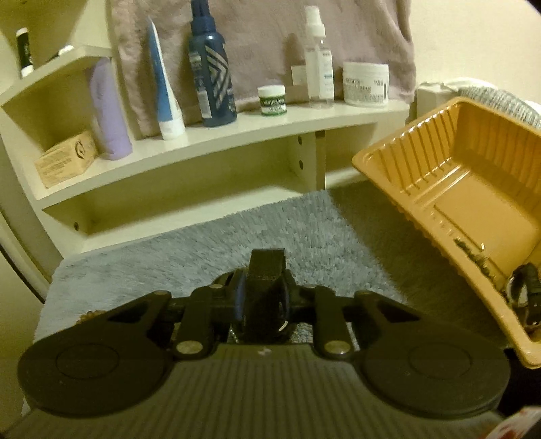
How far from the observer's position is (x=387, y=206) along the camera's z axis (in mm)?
261

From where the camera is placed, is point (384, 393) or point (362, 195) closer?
point (384, 393)

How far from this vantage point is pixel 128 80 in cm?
22.9

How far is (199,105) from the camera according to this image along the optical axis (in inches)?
10.38

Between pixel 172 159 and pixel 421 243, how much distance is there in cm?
25.3

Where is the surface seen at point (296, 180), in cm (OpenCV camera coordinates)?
(4.4, -4.6, 34.1)

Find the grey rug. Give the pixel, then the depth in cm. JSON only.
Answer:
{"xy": [189, 243], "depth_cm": 25.3}

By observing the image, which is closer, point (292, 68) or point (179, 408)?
point (179, 408)

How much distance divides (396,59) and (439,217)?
253mm

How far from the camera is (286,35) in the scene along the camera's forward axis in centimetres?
25.2

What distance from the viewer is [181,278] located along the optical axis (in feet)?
0.71

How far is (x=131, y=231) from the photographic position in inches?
11.49

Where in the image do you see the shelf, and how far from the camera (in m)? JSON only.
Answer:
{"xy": [216, 134], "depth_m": 0.238}

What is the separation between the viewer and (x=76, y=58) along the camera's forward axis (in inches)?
5.58

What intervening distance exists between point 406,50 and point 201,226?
398mm

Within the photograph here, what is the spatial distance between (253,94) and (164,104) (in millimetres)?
113

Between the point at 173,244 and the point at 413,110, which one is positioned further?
the point at 413,110

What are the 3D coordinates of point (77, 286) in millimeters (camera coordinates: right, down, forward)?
(-204, 79, 211)

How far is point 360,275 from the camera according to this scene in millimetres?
195
